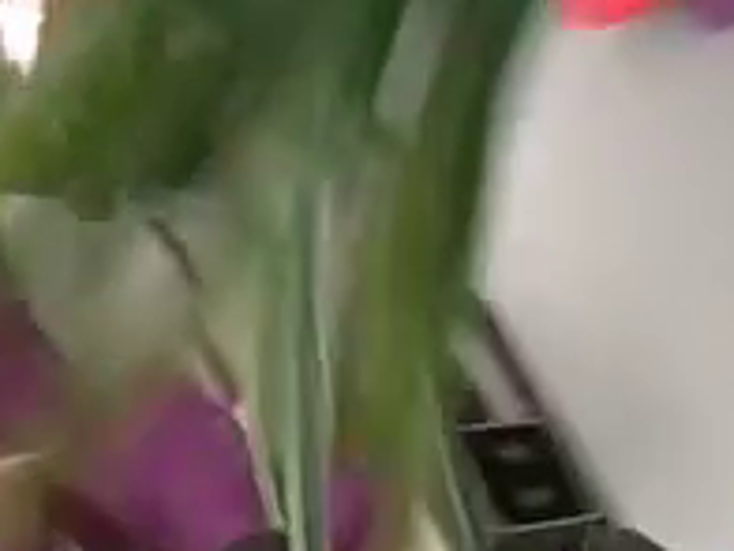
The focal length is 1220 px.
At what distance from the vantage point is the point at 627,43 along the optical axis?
40.6 cm

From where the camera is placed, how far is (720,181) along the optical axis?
1.216ft

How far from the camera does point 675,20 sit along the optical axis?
0.39 meters

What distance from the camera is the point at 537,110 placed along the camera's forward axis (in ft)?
1.46

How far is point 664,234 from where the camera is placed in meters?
0.39

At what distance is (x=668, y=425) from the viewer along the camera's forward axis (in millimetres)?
385
